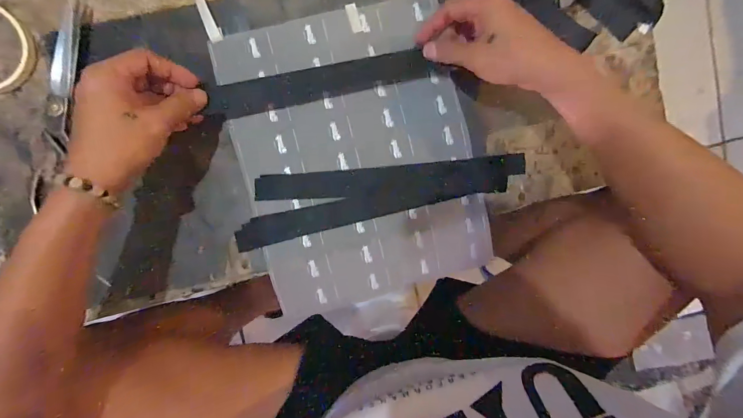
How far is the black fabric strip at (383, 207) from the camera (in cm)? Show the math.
Opposite edges: (234, 238), (502, 176)
Real span ≈ 31.4 cm
Span in the image = sqrt((502 - 234)^2 + (238 - 176)^2) = 275 px
Focal length ≈ 360 px
Distance from the camera = focal length * real span / span in the image = 360 * 31.4 / 275 = 41.1 cm
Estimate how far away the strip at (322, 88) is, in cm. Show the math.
Opposite edges: (205, 111), (441, 65)
Real span ≈ 26.8 cm
Span in the image = sqrt((441 - 205)^2 + (111 - 65)^2) = 240 px
Distance from the camera = focal length * real span / span in the image = 360 * 26.8 / 240 = 40.2 cm
